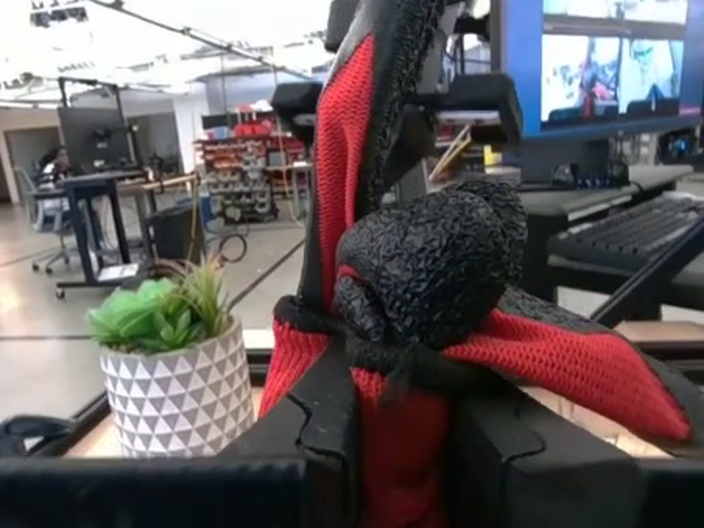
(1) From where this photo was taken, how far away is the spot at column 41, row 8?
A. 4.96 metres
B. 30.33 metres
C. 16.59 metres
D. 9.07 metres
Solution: A.
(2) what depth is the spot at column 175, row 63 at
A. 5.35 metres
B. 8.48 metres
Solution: A.
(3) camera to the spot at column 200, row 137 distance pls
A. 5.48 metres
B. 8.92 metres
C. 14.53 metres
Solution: A.
